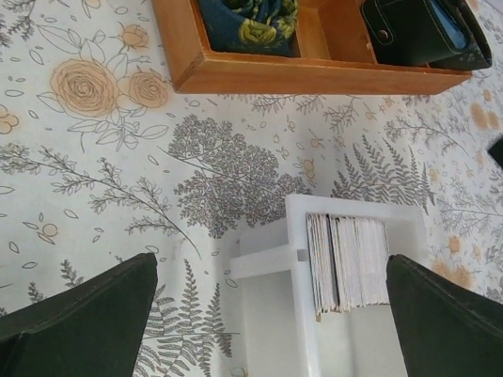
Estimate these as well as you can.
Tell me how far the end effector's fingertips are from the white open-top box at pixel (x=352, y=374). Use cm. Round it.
22 cm away.
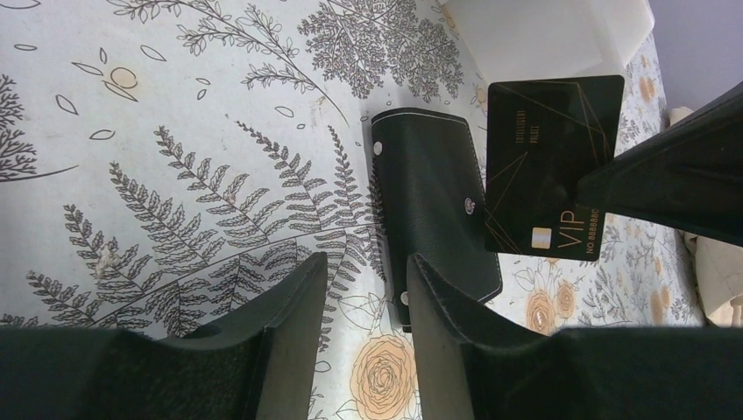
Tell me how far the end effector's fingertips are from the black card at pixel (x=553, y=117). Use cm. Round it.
10 cm away.
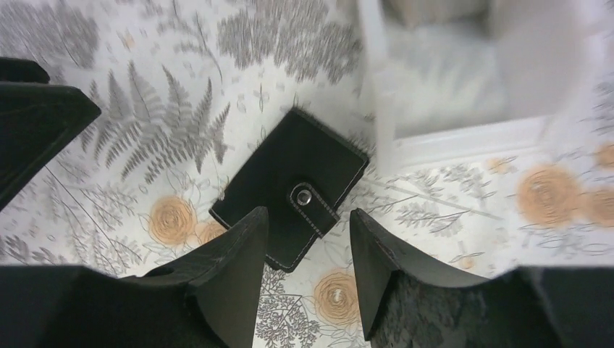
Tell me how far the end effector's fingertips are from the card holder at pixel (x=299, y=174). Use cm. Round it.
8 cm away.
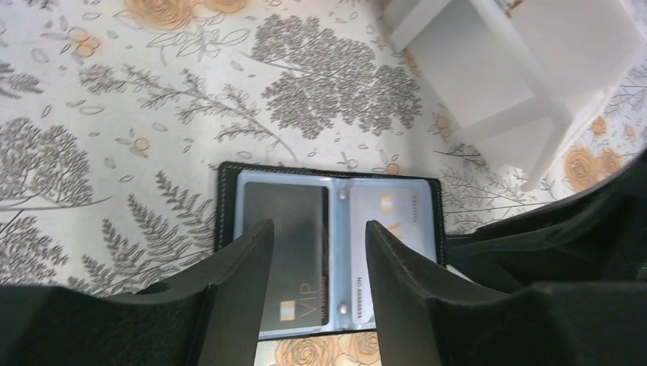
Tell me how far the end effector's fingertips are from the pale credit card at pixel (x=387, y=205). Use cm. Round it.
8 cm away.
